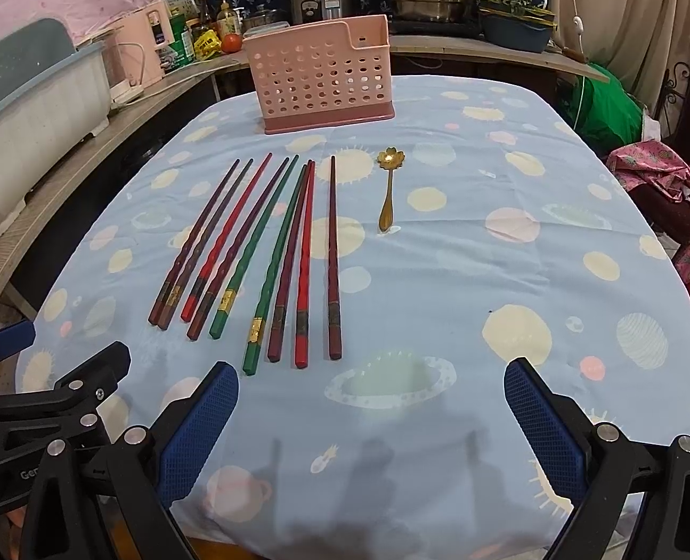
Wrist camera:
the spot at (391, 269) distance from lens (centimetres):
24
farther item, the spot at (483, 503) vs the spot at (149, 437):
spot at (483, 503)
camera range to the spot at (132, 120) (centimetres):
45
nearer of the spot at (207, 90) and the spot at (447, 491):
spot at (447, 491)
camera range to the spot at (536, 429) (centimetres):
8
